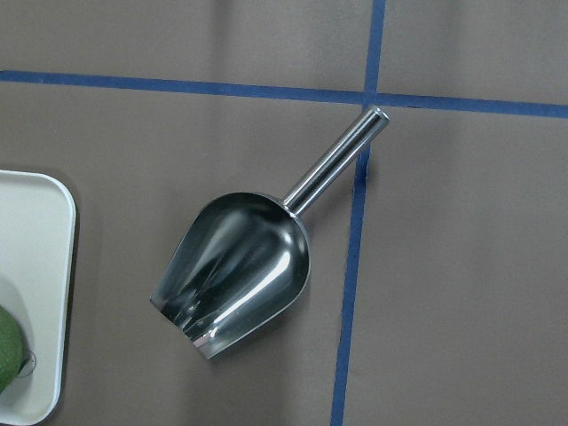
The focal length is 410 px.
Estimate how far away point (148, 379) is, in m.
0.360
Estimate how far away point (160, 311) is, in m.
0.337
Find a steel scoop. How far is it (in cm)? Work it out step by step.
Location: (237, 270)
Endpoints: (177, 326), (387, 116)
Span in pixels = sqrt((387 - 177)**2 + (326 - 116)**2) = 297 px
True span ~ 23.3 cm
Distance from the camera = focal length * true span / span in pixels = 410 * 23.3 / 297 = 32.2 cm
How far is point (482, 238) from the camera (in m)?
0.326
